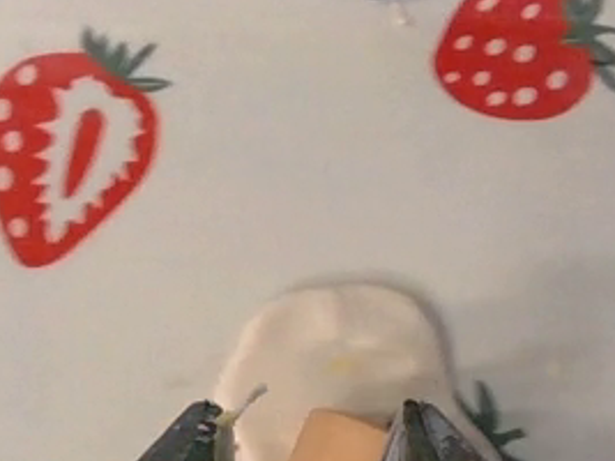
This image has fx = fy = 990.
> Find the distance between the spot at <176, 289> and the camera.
The spot at <176, 289> sits about 268 millimeters away.
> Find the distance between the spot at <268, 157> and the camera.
Its depth is about 282 millimeters.
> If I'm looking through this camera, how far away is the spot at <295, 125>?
Estimated at 286 millimeters.
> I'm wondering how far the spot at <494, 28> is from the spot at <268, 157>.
Somewhere around 82 millimeters.
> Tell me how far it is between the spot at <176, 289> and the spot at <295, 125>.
Best guess: 59 millimeters.
